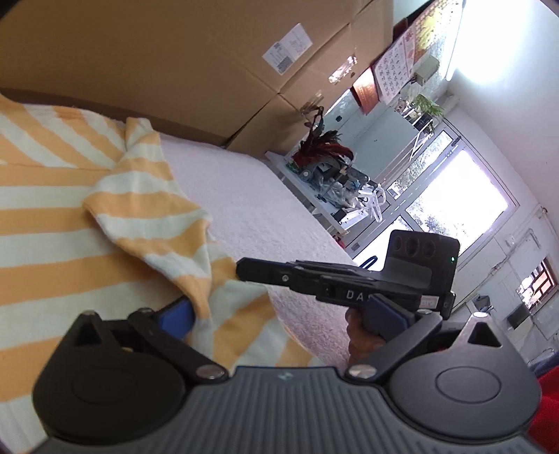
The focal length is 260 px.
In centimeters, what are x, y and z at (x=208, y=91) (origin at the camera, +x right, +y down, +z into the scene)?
(-12.6, -22.2, 35.4)

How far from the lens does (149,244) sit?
16.6cm

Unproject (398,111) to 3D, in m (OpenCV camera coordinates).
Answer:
(0.550, -0.607, 1.122)

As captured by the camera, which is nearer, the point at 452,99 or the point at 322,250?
the point at 322,250

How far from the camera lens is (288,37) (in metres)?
0.342

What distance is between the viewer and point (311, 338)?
0.245 meters

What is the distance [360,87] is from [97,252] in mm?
849

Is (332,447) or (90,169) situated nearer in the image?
(332,447)

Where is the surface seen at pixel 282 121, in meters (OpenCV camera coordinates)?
(-0.015, -0.265, 0.584)

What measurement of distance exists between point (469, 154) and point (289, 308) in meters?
2.401

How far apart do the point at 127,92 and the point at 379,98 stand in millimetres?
966

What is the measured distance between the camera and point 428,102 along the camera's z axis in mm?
1162

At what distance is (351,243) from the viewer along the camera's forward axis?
233.2cm

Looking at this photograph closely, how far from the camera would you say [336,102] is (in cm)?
76.8

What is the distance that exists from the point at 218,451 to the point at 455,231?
8.126ft

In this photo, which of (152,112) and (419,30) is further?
(419,30)

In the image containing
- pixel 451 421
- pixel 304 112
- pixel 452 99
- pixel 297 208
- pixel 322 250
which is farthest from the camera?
pixel 452 99

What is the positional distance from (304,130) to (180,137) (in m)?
0.420

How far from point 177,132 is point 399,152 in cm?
104.2

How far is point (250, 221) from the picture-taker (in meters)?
0.339

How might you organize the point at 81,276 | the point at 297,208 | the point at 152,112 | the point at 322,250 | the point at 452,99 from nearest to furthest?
the point at 81,276, the point at 152,112, the point at 322,250, the point at 297,208, the point at 452,99

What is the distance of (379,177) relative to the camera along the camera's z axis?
1241 millimetres

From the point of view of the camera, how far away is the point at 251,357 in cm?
16.8
